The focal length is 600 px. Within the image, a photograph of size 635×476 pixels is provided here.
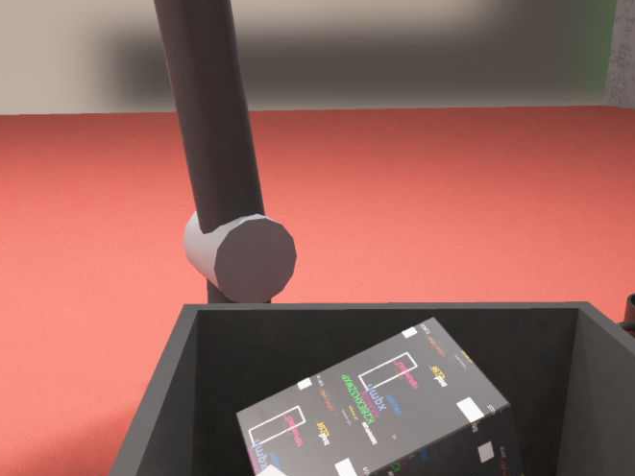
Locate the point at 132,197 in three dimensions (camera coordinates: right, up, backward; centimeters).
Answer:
(-50.6, 11.1, -159.7)

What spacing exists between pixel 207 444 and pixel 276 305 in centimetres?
12.7

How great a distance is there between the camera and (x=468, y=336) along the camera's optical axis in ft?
1.463

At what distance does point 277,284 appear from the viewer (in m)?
0.622

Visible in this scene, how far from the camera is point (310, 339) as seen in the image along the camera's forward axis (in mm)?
441

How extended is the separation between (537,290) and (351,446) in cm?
73.0

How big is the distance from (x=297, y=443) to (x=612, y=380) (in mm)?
222

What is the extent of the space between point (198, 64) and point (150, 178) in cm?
139.7

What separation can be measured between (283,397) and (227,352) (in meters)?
0.119

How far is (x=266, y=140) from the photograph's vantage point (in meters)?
2.798

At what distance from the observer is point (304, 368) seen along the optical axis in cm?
44.8

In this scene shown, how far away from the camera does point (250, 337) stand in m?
0.439

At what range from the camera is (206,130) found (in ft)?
1.848

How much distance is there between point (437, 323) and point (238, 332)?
0.158 metres

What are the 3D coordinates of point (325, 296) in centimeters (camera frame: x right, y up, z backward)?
(1.1, -8.9, -91.7)

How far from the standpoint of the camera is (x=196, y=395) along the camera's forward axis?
0.421 meters

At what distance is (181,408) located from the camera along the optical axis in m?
0.362

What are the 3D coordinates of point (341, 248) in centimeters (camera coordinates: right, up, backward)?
(4.5, -1.9, -115.7)
